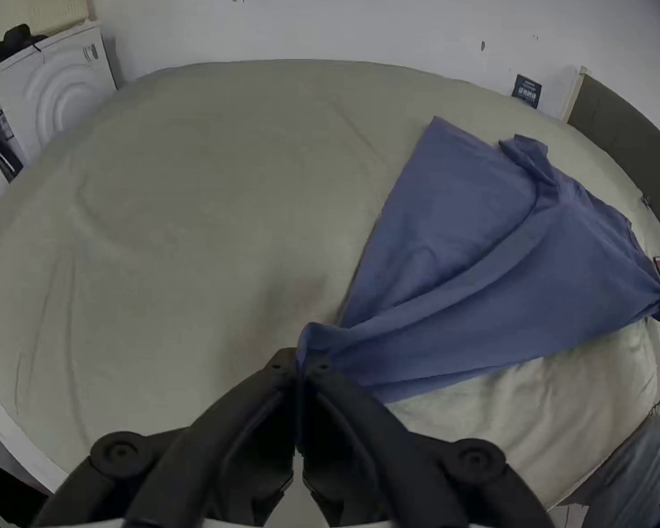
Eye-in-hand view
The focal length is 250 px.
**Between point 141,60 and point 505,115, which is nearer the lens?**
point 505,115

**how far away is point 339,136 from point 440,79
Answer in mm.**
700 mm

**Point 339,136 and point 440,79: which of them is farther from the lens?**
point 440,79

**Where along the depth axis is point 178,193, counting from the camera, in mm?**
245 mm

**How far off is point 177,381 from whoever took this picture, in mm?**
147 mm

**How much is the distance from point 260,419 to point 505,115, in mm?**
851 mm

**What is the direct line distance between point 178,193 and point 177,381, in mm?**
202 mm

**what depth is point 260,419 at
Answer in mm.**
66 mm

